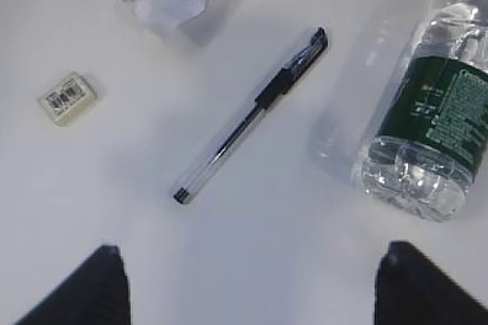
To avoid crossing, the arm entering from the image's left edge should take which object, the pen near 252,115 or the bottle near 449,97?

the pen

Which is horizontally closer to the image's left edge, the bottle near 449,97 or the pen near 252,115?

the pen

